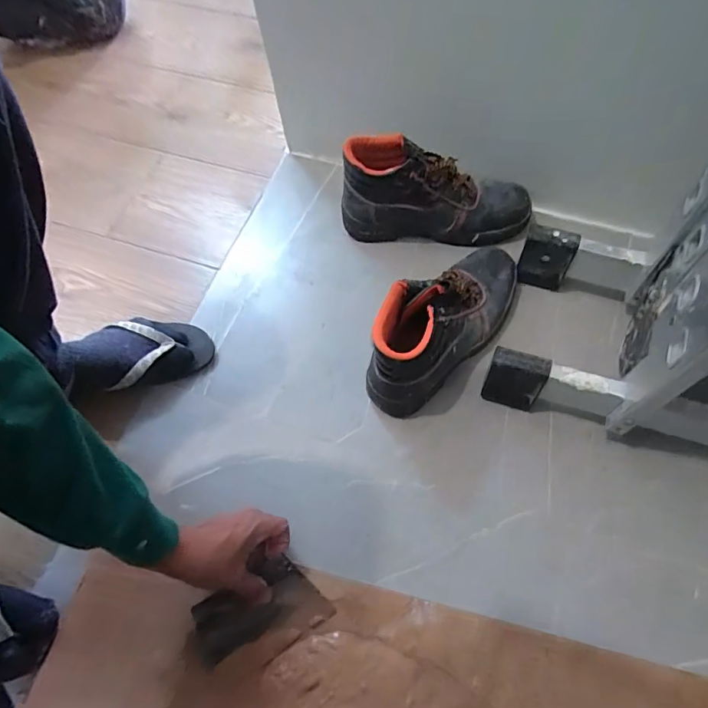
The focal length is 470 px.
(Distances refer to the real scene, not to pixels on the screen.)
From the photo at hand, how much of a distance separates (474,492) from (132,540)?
0.39 meters

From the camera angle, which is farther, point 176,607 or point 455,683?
point 176,607

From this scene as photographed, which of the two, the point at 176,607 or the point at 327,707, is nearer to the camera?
the point at 327,707

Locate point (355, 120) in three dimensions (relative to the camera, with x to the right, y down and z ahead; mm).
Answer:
(5, -352, 757)

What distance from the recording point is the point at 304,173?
0.86 metres

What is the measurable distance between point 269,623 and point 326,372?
1.063ft

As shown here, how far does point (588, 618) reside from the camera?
1.660 ft

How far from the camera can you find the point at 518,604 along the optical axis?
52.3 centimetres

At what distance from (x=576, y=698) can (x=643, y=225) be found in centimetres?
67.1

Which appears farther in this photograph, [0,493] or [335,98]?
[335,98]

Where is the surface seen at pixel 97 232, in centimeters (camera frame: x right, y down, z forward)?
(-42.0, -19.7, 82.6)

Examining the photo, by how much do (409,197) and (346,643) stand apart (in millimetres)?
584

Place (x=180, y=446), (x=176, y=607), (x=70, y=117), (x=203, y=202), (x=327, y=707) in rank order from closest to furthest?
(x=327, y=707) → (x=176, y=607) → (x=180, y=446) → (x=203, y=202) → (x=70, y=117)

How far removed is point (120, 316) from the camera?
2.498 feet

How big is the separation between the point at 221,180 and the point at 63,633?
2.293 ft

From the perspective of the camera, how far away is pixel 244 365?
0.70 metres

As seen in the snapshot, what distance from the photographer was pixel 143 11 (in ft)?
3.59

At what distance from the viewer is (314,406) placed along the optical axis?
2.149 feet

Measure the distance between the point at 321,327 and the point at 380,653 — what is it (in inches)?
17.08

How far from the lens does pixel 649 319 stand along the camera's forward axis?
565 millimetres

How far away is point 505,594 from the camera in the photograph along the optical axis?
1.739ft

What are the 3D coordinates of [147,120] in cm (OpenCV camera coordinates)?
(-37.9, -42.7, 94.0)

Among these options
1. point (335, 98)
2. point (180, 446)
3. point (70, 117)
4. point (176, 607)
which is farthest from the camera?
point (70, 117)
